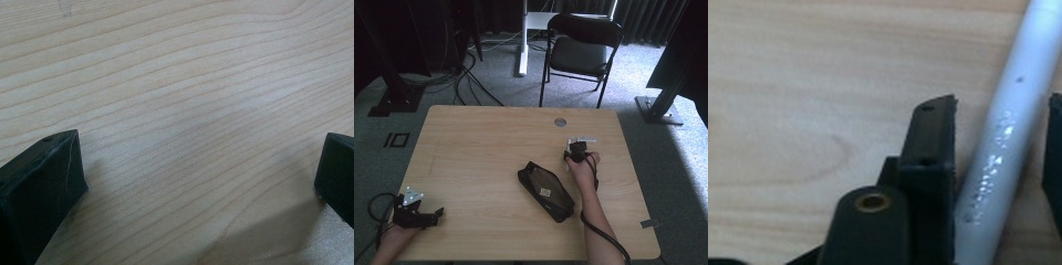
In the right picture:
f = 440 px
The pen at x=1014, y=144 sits 94 mm from the camera.
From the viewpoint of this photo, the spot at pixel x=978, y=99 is 119 mm away.
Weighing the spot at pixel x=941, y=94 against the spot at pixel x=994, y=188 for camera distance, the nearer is the spot at pixel x=994, y=188.
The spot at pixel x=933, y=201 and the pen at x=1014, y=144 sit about 31 mm from each other.
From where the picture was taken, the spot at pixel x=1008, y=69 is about 114 mm away.
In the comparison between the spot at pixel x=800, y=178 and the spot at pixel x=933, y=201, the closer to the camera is the spot at pixel x=933, y=201.
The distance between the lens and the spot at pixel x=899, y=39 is 133 mm.
